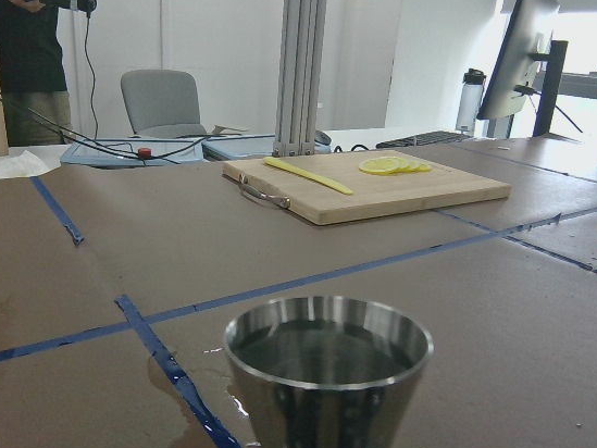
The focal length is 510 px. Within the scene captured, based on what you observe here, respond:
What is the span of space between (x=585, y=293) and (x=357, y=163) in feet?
1.296

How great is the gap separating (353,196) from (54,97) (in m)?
1.262

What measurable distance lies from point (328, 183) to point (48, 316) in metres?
0.380

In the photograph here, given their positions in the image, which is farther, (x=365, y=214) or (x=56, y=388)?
(x=365, y=214)

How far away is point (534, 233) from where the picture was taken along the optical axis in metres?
0.581

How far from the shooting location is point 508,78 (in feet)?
4.244

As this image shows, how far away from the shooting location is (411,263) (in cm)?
46.8

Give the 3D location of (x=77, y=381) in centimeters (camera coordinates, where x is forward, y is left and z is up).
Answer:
(27.5, 12.3, -8.8)

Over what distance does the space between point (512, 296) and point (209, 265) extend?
25.4cm

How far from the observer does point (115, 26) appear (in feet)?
7.923

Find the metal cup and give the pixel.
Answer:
(327,389)

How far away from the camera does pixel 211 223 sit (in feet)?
1.741

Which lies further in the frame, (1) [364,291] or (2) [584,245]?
(2) [584,245]

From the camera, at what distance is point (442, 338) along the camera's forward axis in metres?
0.349

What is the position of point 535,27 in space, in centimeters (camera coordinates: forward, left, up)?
(132.1, -60.3, 49.9)

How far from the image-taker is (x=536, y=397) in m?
0.296

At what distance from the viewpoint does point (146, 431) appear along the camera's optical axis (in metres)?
0.245

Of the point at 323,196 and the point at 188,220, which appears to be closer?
the point at 188,220
